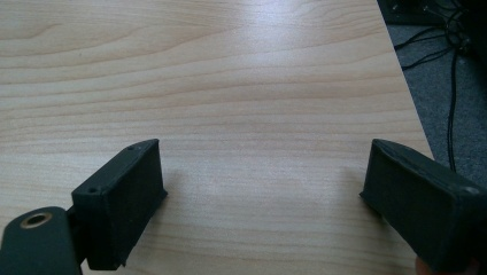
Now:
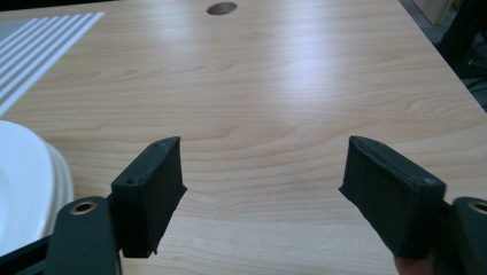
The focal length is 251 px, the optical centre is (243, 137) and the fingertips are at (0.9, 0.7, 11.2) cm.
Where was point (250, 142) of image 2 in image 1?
[67, 46]
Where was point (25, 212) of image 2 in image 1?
out of view
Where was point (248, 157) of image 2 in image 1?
[55, 66]
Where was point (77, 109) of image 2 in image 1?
out of view
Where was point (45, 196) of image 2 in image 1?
out of view
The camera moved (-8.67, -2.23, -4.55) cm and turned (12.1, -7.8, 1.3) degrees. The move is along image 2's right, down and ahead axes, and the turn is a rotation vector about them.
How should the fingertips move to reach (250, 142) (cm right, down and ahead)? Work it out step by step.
In image 1: (67, 46)
Lens distortion: small
Without the rotation = (67, 46) rotated by (-12.1, 7.8, -1.3) degrees = (119, 110)
Parallax in x = 119 − 250 = -131 px
Pixels from centre = 119 − 243 = -124 px
Depth = (focal length × move right − pixels from centre × move ahead) ÷ parallax = (251 × (-8.67) − (-124) × (-4.55)) ÷ (-131) = (-2176.17 − 564.2) ÷ (-131) = -2740.37 ÷ (-131) = 20.9 cm
Right of the camera = (x − centre x) × depth ÷ focal length = (250 − 243) × 20.9 ÷ 251 = 0.6 cm
Down from the camera = (y − centre y) × depth ÷ focal length = (142 − 137) × 20.9 ÷ 251 = 0.4 cm
From the fingertips = (right, down, depth) − fingertips = (0.6, 0.4, 20.9) − (0.9, 0.7, 11.2) = (-0.3, -0.3, 9.7) cm
Between the fingers? no
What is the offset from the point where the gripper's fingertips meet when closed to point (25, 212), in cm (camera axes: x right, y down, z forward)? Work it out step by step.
In image 1: out of view, so can't triangulate
Depth ≈ 12.8 cm
Right of the camera = (x − centre x) × depth ÷ focal length = (25 − 243) × 12.8 ÷ 251 = -11.1 cm
Down from the camera = (y − centre y) × depth ÷ focal length = (212 − 137) × 12.8 ÷ 251 = 3.8 cm
From the fingertips = (right, down, depth) − fingertips = (-11.1, 3.8, 12.8) − (0.9, 0.7, 11.2) = (-12.0, 3.1, 1.6) cm
Between the fingers? no
